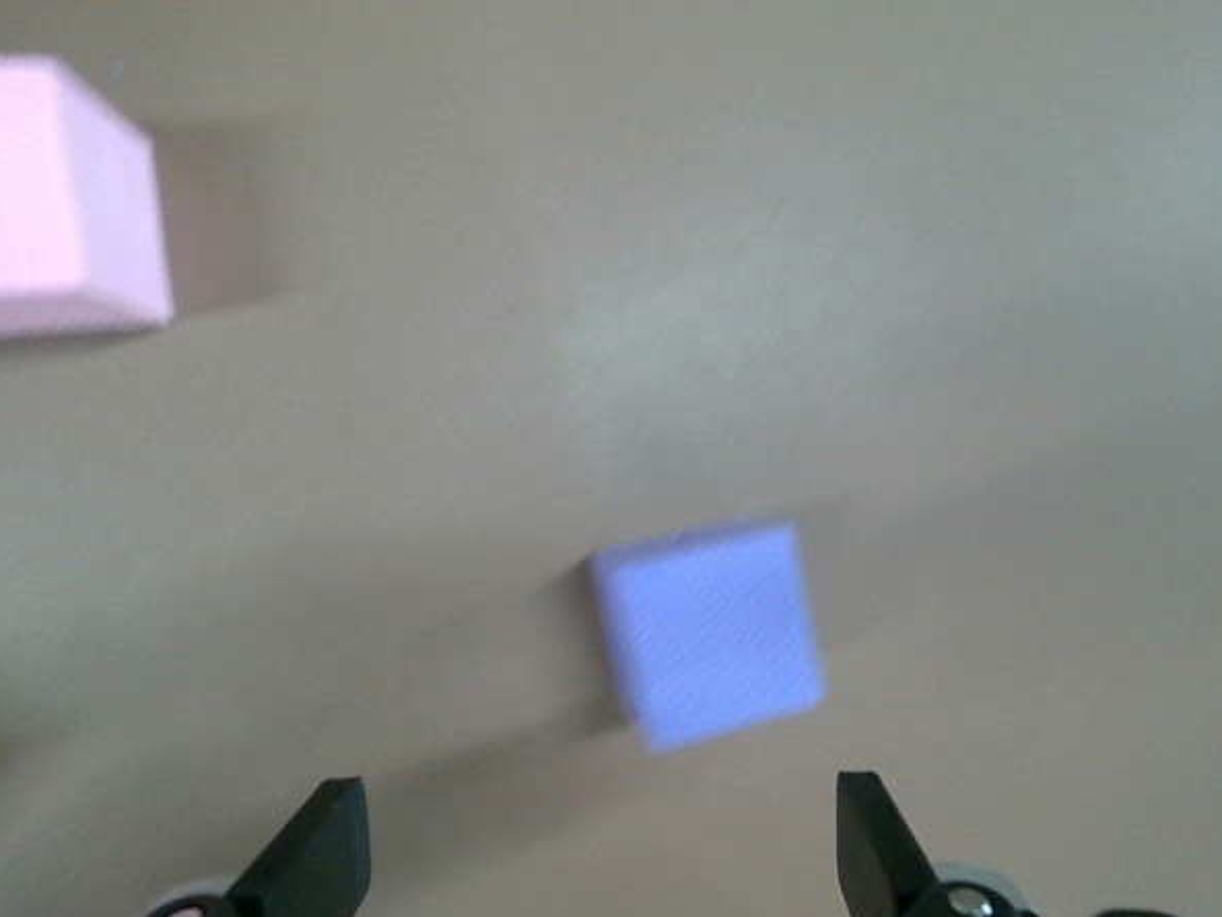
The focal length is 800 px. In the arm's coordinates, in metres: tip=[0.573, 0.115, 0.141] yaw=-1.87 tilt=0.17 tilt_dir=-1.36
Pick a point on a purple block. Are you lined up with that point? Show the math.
Purple block: at (703, 606)
Going straight down, the gripper lands at: (568, 639)
Gap right in the picture: about 0.042 m
Gap up in the picture: about 0.021 m
Picture right, in the arm's axes = (cos(yaw), sin(yaw)) = (cos(-1.87), sin(-1.87)) = (-0.295, -0.956)
Picture up, in the arm's axes = (-sin(yaw), cos(yaw)) = (0.956, -0.295)
Move = gap right * picture right + gap up * picture up = 0.042 * (-0.295, -0.956) + 0.021 * (0.956, -0.295) = (0.008, -0.046) m
Target = tip + move = (0.573, 0.115) + (0.008, -0.046) = (0.581, 0.069) m
Length of the move = sqrt(0.008^2 + (-0.046)^2) = 0.047 m
Lined up (within 0.02 m)? 0.047 >= 0.02, so no
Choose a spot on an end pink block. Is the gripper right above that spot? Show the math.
End pink block: at (77, 207)
Going straight down, the gripper lands at: (568, 639)
Gap right in the picture: about -0.141 m
Gap up in the picture: about 0.143 m
Picture right, in the arm's axes = (cos(yaw), sin(yaw)) = (cos(-1.87), sin(-1.87)) = (-0.295, -0.956)
Picture up, in the arm's axes = (-sin(yaw), cos(yaw)) = (0.956, -0.295)
Move = gap right * picture right + gap up * picture up = -0.141 * (-0.295, -0.956) + 0.143 * (0.956, -0.295) = (0.178, 0.093) m
Target = tip + move = (0.573, 0.115) + (0.178, 0.093) = (0.751, 0.208) m
Length of the move = sqrt(0.178^2 + 0.093^2) = 0.201 m
Lined up (within 0.02 m)? 0.201 >= 0.02, so no
